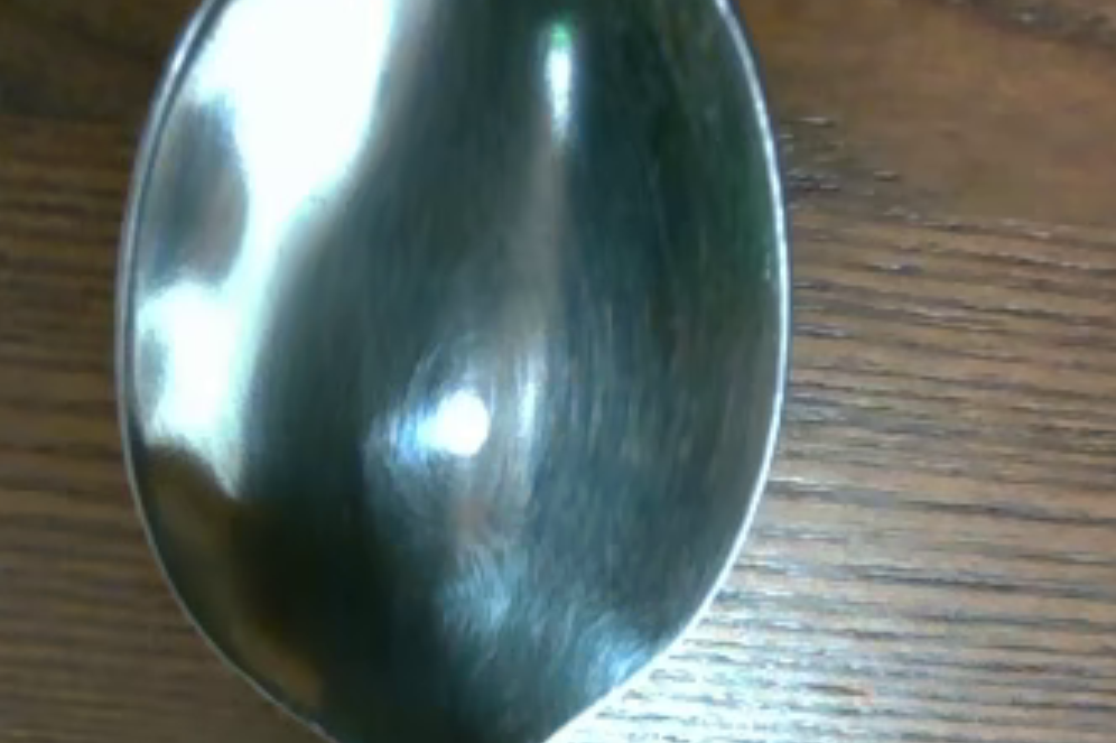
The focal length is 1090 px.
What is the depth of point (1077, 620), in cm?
8.9
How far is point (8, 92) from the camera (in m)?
0.07
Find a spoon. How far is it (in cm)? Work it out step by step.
Position in the image: (455, 284)
Edge pixels: (139, 504), (754, 504)
Size in pixels = 754 - 139 = 615 px
Actual size ~ 4.5 cm
Distance from the camera = focal length * actual size / size in pixels = 1090 * 4.5 / 615 = 8.0 cm
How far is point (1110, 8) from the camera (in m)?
0.07
